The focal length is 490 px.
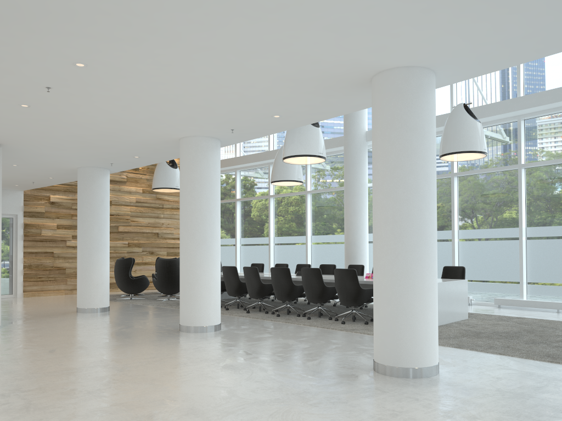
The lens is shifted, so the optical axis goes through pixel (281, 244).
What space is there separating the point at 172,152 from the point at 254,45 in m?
4.91

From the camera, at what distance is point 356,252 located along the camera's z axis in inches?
516

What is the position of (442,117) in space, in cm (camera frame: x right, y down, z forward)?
(390, -306, 1174)

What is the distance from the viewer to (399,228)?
4.85m

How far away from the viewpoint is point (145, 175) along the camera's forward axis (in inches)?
664

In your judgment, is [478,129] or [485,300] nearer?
[478,129]

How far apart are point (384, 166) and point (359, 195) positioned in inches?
326

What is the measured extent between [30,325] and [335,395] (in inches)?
252

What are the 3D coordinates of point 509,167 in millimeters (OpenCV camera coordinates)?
(5135, -1730, 10961)

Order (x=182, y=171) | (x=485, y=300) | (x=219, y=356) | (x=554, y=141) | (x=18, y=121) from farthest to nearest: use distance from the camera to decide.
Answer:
(x=485, y=300) → (x=554, y=141) → (x=182, y=171) → (x=18, y=121) → (x=219, y=356)

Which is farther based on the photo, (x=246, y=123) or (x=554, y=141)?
(x=554, y=141)

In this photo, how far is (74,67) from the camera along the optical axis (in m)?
4.84

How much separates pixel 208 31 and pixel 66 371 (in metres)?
3.68

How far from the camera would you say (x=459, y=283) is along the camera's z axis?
8.76 metres

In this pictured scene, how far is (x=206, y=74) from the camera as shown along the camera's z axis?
5060 millimetres

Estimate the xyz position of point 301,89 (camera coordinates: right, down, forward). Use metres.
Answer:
(0.23, -1.76, 5.51)

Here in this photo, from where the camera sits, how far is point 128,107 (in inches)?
243

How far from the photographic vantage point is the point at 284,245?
16062 mm

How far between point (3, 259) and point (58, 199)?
7.62 ft

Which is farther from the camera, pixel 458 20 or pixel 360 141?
pixel 360 141

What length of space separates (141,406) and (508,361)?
4026mm

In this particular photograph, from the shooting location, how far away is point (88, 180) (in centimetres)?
1030

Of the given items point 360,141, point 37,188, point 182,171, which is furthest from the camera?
point 37,188
